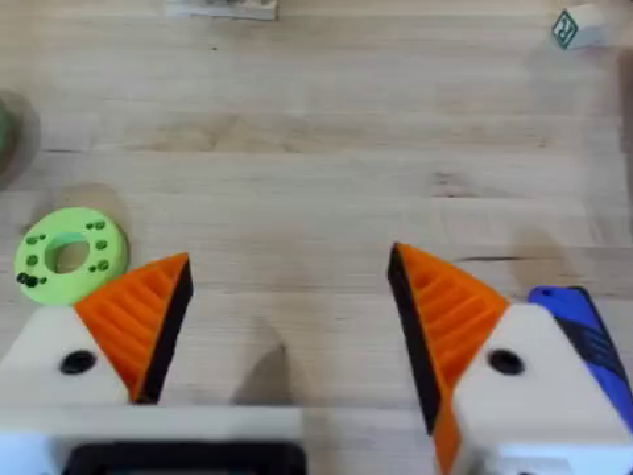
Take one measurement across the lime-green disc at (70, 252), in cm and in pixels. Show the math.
Physical span ≈ 8.7 cm
Edge pixels: (19, 284), (115, 225)
Span in the image = sqrt((115 - 19)^2 + (284 - 225)^2) = 113 px
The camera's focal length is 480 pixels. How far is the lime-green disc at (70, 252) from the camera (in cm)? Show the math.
Distance from the camera = focal length * physical span / span in the image = 480 * 8.7 / 113 = 37.0 cm
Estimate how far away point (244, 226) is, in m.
0.43
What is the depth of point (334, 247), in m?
0.41
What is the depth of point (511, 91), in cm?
47.8
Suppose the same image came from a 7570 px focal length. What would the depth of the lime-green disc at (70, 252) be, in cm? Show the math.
Distance from the camera = focal length * physical span / span in the image = 7570 * 8.7 / 113 = 582.8 cm
